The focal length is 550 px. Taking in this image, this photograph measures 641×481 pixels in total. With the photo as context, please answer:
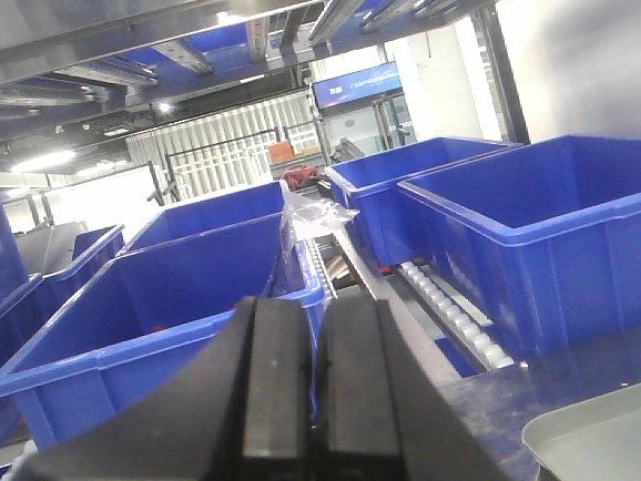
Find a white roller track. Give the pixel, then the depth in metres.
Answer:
(455, 311), 0.842 metres

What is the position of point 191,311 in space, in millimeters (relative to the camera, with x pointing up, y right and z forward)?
(-167, -302, 1274)

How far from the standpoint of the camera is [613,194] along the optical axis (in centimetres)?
92.1

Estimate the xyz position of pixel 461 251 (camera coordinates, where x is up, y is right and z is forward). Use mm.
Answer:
(-14, 192, 757)

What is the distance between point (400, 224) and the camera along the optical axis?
95.4cm

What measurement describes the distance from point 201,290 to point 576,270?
84.2cm

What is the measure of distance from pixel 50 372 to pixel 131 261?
0.706 m

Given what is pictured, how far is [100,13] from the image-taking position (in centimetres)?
51.7

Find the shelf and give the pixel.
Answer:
[122, 13]

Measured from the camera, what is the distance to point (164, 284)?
123.7 centimetres

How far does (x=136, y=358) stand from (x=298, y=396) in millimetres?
516

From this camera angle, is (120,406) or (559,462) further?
(120,406)

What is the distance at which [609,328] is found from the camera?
626 mm

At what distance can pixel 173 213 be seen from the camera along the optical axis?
1.532 meters

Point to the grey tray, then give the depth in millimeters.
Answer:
(610,446), 438 millimeters

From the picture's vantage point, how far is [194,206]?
155.2 cm

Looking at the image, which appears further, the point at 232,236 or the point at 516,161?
the point at 232,236

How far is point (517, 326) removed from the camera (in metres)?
0.644

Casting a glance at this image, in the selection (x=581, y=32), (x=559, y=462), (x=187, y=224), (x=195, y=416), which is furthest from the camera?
(x=187, y=224)

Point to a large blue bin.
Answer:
(154, 324)

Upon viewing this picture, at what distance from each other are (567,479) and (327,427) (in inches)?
16.06
